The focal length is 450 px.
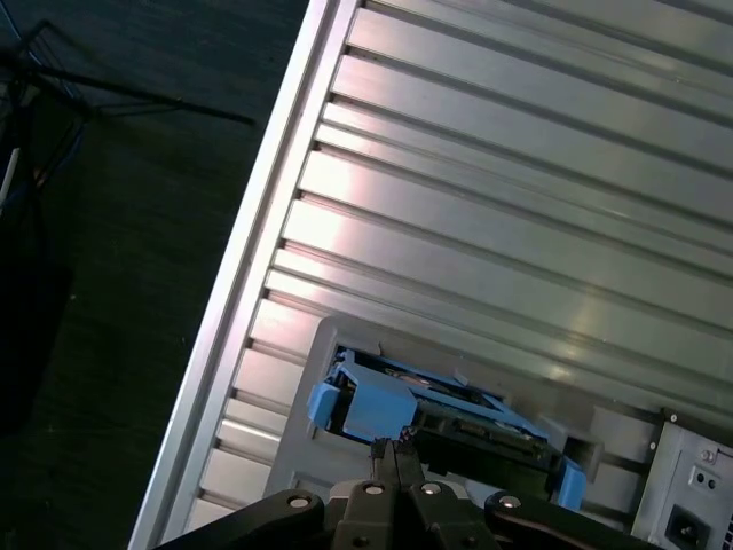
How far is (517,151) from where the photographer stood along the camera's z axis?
1.142 ft

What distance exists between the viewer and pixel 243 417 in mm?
342

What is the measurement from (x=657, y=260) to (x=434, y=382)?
7.99 inches

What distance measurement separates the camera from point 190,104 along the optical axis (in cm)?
108.5

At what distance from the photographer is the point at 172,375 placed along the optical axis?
115.2 centimetres

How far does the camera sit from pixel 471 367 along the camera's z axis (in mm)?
342

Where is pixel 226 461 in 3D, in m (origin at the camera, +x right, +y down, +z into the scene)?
(-0.106, 0.137, 0.340)

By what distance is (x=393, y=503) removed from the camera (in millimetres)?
108

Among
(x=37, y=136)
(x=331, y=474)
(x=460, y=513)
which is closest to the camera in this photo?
(x=460, y=513)

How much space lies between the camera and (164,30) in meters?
1.198

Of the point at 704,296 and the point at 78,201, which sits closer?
the point at 704,296

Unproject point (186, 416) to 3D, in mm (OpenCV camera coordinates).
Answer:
(-137, 103, 341)

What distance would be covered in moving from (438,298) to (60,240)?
3.911 ft

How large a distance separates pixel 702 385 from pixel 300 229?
332 mm

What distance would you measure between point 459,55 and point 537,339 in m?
0.227

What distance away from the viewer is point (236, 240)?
1.131 feet

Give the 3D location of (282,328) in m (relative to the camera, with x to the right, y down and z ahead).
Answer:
(-0.064, 0.037, 0.344)

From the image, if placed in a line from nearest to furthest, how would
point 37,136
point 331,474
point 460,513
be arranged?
point 460,513 < point 331,474 < point 37,136

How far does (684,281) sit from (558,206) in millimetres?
114

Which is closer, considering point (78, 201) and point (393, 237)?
point (393, 237)

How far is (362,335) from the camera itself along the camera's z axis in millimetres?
337

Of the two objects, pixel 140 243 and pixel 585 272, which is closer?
pixel 585 272

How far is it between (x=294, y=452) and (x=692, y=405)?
305mm
